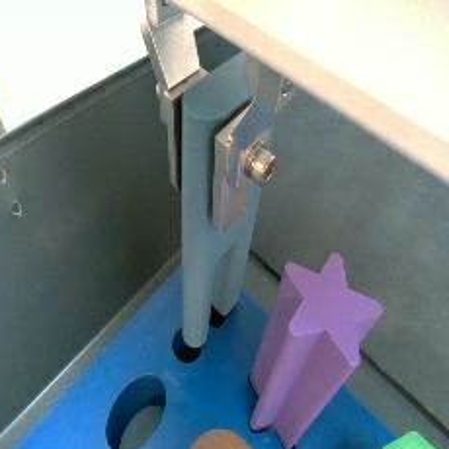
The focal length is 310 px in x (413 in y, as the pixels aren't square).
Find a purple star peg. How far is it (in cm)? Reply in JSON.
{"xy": [309, 348], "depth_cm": 13.7}
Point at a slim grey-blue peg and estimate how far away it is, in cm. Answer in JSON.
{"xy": [205, 215], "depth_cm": 15.6}
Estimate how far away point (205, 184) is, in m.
0.142
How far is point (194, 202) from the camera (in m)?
0.150
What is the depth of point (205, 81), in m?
0.133
